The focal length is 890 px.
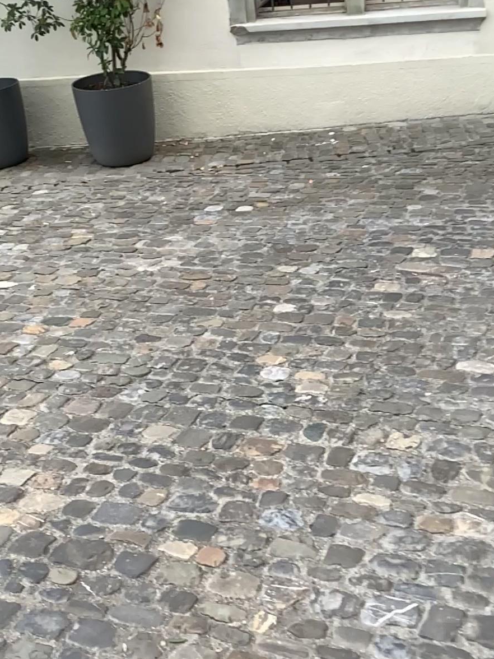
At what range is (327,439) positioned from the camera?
2.70 meters

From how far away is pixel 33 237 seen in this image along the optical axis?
4.93 meters

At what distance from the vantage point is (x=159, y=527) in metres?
2.41

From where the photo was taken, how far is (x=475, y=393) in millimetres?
2820

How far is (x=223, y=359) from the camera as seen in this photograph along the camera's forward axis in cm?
327

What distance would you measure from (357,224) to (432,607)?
8.79 feet

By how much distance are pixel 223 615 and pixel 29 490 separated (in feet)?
2.77

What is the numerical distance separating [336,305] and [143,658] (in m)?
1.88

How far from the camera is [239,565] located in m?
2.23

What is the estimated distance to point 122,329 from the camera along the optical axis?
3622mm

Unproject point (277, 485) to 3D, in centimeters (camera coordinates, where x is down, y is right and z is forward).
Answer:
(44, 9, 252)

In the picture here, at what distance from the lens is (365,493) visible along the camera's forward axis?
2.43m

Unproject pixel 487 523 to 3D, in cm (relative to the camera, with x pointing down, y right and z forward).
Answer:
(49, 61, 224)

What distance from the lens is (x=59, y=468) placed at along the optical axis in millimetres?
2747

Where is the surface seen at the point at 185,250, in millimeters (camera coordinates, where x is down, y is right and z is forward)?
(-390, -304, 4409)
